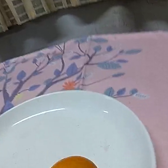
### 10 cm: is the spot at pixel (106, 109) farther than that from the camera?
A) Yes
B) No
A)

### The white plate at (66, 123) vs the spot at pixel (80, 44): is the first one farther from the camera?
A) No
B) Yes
A)

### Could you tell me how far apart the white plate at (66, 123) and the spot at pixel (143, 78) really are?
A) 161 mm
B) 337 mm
A)

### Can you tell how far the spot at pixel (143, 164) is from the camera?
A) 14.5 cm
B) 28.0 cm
A)

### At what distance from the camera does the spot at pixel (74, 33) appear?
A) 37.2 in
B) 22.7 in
A)

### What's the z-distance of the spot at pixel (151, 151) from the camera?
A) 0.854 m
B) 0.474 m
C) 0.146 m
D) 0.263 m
C)

